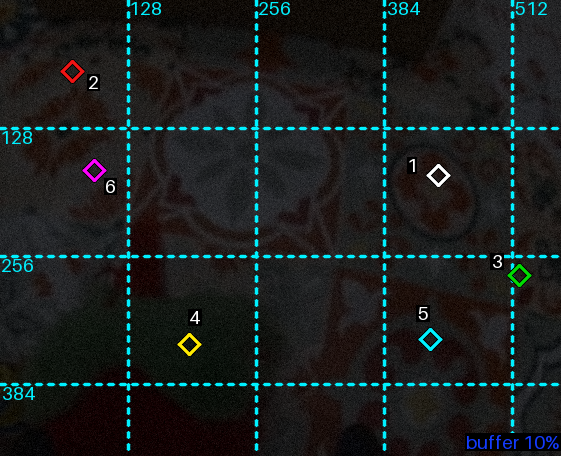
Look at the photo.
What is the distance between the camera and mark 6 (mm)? 198 mm
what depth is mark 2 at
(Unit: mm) 225 mm
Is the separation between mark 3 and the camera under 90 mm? no
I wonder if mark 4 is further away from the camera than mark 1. no
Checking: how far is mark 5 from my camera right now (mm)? 185 mm
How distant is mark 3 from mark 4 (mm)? 170 mm
